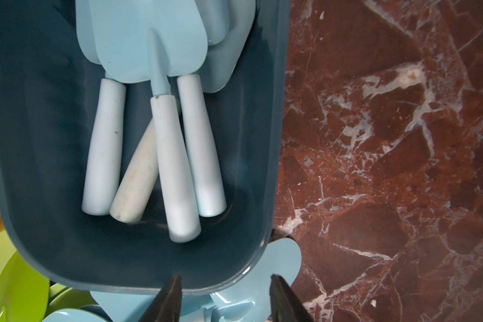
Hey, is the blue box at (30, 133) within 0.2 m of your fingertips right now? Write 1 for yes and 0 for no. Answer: 1
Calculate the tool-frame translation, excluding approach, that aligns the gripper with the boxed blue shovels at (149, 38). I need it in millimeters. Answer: Move 51 mm to the left and 105 mm up.
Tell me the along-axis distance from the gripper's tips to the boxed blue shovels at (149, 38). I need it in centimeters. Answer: Approx. 9 cm.
